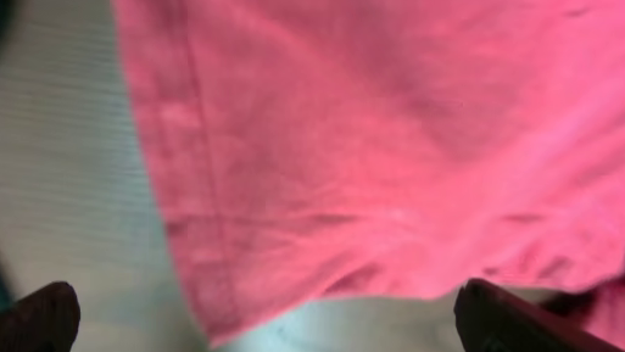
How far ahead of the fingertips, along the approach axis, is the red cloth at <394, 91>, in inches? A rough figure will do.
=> 4 inches in the pointing direction.
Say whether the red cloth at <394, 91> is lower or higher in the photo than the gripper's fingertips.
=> The red cloth at <394, 91> is higher in the photo.
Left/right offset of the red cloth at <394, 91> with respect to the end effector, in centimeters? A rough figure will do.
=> Estimate: 6 centimeters right.
